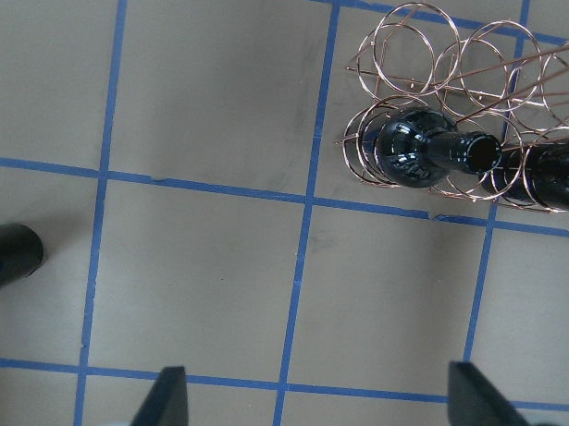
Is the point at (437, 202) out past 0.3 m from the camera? yes
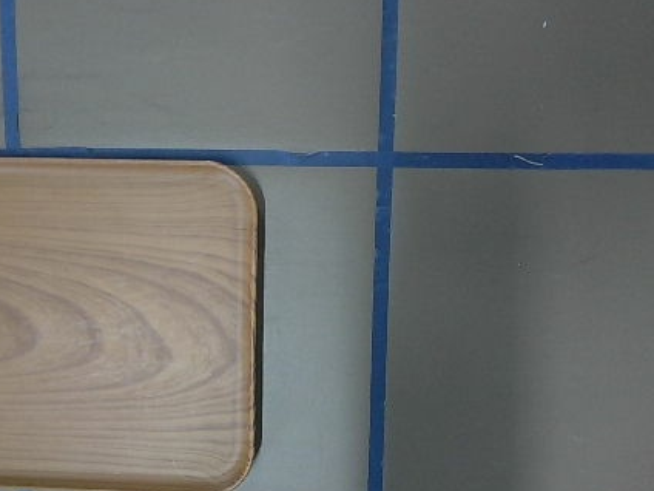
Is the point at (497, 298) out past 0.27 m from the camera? yes
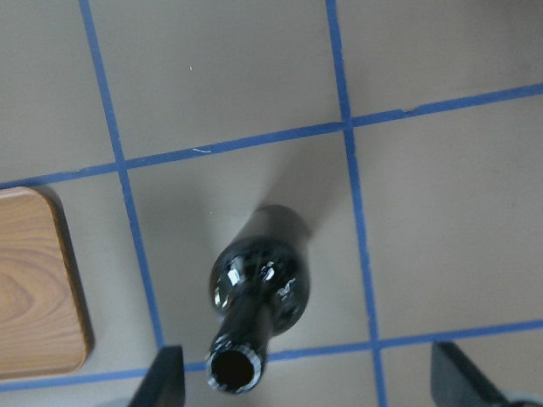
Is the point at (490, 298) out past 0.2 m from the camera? yes
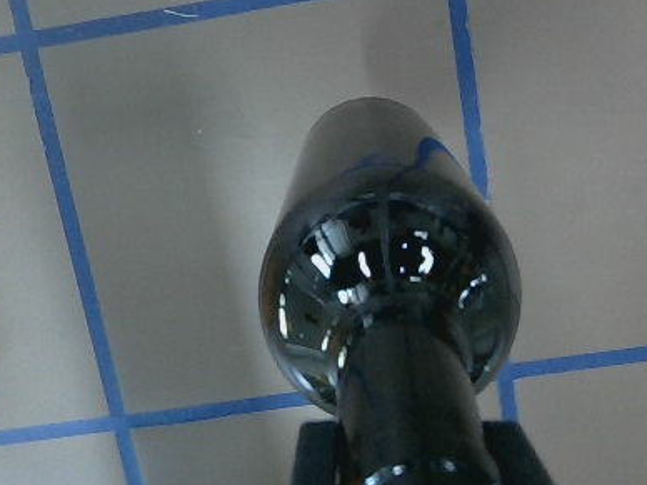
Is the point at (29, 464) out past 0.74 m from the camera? no
